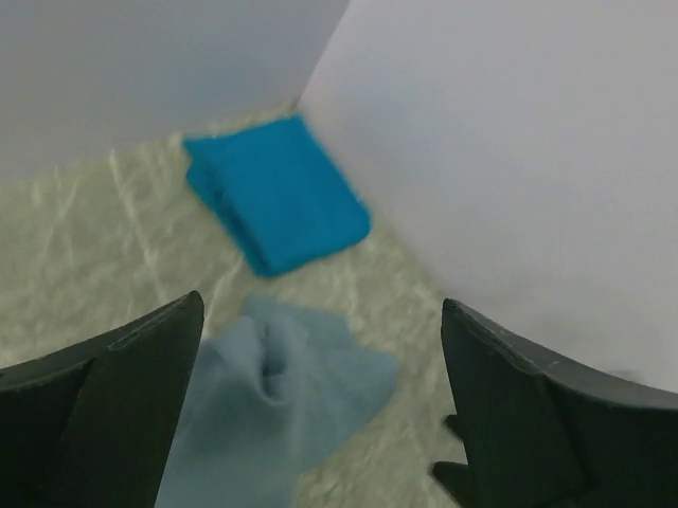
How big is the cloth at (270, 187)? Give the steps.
True size ≈ 22.5 cm
Edges: (232, 134), (320, 256)
Size in the image = √((320 − 232)² + (256 − 134)²) = 150 px
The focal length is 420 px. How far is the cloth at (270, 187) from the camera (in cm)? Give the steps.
Distance = focal length × true size ÷ size in the image = 420 × 22.5 ÷ 150 = 63.0 cm
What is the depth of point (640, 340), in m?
0.57
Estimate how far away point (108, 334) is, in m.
0.10
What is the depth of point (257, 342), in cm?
50.2
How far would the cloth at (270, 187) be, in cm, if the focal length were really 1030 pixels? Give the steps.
Distance = focal length × true size ÷ size in the image = 1030 × 22.5 ÷ 150 = 154.5 cm
